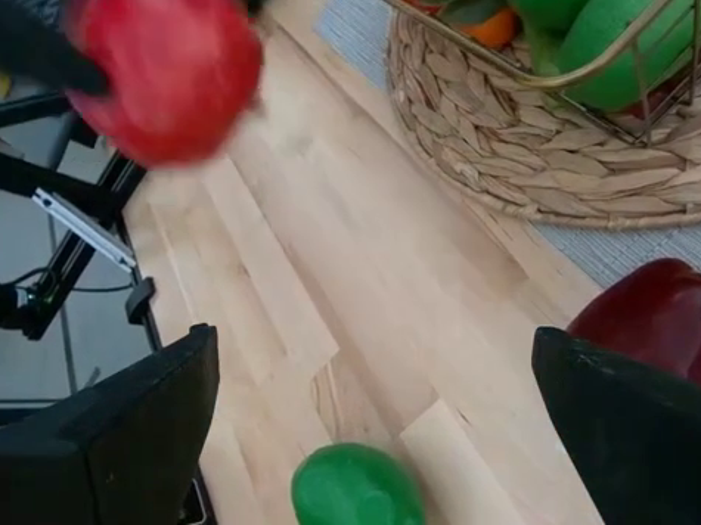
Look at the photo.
Is the dark red pepper near (669,317) within a radius of 10 cm around the gripper fingertips?
Answer:
no
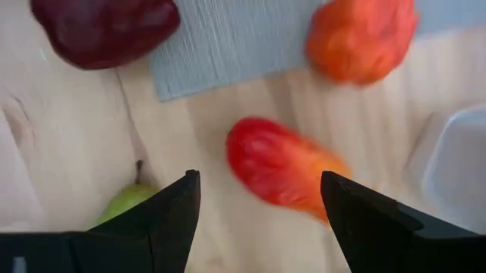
Is the green pear near (139,192) within a radius of 28 cm around the gripper fingertips?
Answer:
yes
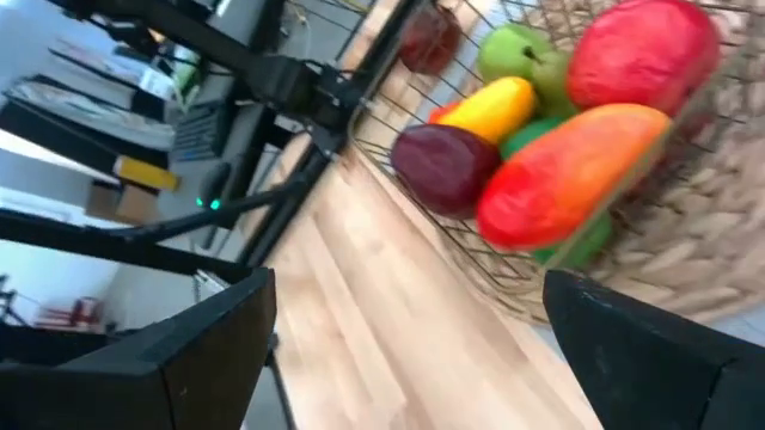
Is the red apple near (647,53) within a radius of 48 cm around the gripper fingertips?
Answer:
yes
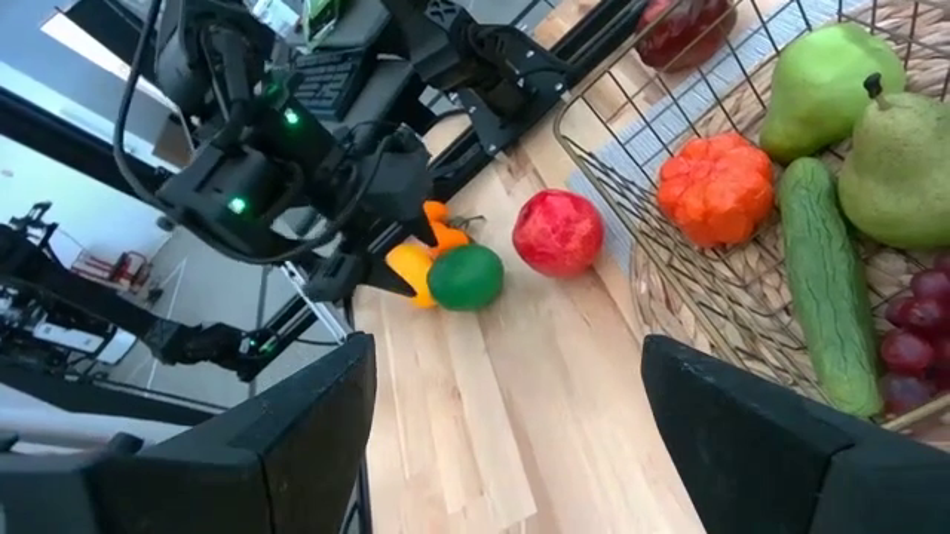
Is the green fruit near (466,273) within a radius of 19 cm around the gripper fingertips?
Answer:
no
